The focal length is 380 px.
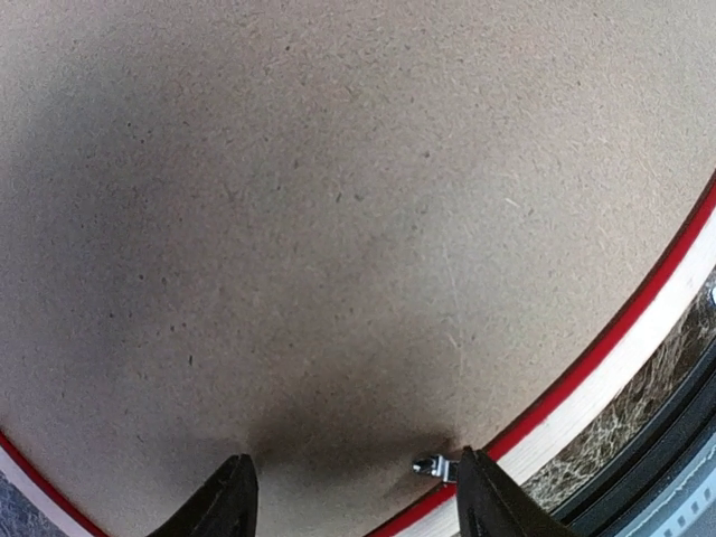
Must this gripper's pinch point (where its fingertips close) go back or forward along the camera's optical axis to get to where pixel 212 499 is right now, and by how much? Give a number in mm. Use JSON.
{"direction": "back", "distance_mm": 24}

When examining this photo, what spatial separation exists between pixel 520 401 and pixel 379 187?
0.235 ft

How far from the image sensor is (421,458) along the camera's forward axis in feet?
0.33

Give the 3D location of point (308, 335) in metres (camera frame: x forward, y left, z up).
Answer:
(0.094, 0.010, -0.016)

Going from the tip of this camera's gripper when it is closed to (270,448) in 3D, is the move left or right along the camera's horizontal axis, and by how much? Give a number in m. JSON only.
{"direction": "left", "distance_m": 0.024}

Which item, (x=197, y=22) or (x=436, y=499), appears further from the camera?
(x=436, y=499)

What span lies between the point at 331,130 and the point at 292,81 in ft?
0.05

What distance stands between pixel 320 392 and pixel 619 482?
144mm

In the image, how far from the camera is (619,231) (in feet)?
0.30

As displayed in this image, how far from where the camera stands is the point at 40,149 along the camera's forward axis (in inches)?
3.27

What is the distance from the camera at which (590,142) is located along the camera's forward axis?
0.09 metres

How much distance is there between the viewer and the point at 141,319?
92 millimetres

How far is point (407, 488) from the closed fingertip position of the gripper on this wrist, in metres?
0.02

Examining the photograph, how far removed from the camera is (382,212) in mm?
89

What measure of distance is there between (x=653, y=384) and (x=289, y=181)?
6.08 inches

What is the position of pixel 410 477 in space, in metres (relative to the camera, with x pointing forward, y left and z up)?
(0.102, -0.018, -0.061)

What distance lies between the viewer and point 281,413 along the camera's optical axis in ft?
0.32

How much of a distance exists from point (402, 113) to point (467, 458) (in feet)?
0.29

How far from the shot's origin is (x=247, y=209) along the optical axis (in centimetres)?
8.8

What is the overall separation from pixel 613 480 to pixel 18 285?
0.780 ft

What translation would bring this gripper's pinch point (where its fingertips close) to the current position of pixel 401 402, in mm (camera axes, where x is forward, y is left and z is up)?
(5, -12, 19)

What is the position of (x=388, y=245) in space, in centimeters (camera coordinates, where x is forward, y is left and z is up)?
(9.1, -1.0, 0.6)

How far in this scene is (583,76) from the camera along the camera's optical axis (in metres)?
0.08
